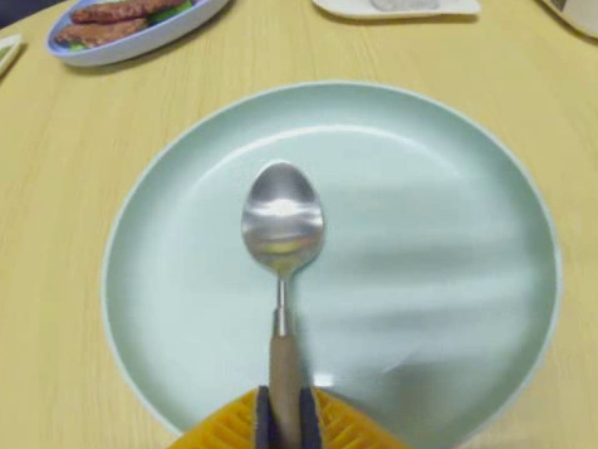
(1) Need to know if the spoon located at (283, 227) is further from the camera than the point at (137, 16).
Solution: No.
